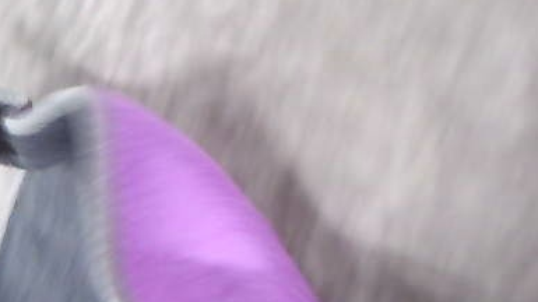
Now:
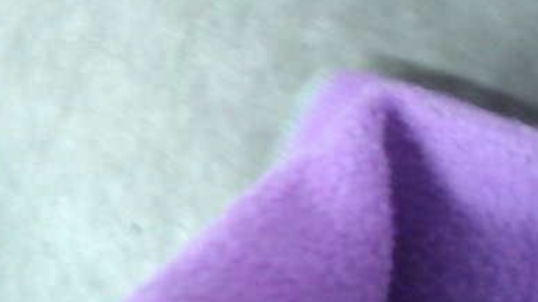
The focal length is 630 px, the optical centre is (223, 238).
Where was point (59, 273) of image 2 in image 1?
out of view
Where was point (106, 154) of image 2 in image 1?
out of view
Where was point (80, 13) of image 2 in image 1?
out of view
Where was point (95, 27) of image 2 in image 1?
out of view
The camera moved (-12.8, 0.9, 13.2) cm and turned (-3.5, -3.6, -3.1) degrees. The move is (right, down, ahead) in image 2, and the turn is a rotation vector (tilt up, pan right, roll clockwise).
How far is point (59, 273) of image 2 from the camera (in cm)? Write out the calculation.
Match in image 1: out of view, so can't triangulate
Depth ≈ 35.0 cm
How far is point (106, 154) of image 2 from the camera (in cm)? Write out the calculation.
Match in image 1: out of view, so can't triangulate
Depth ≈ 32.1 cm
